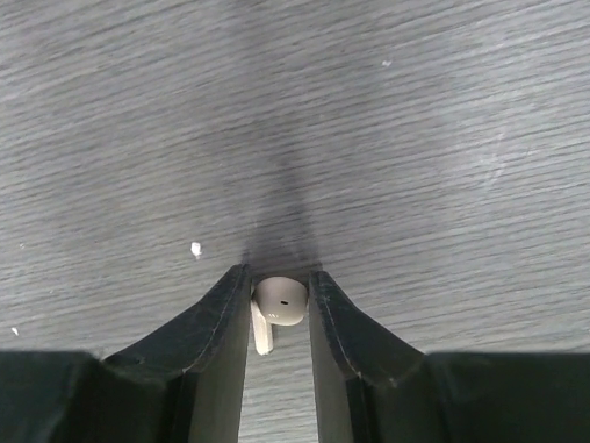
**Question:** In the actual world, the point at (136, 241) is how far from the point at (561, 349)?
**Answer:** approx. 148 mm

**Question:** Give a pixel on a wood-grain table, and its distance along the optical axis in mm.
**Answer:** (436, 126), 132 mm

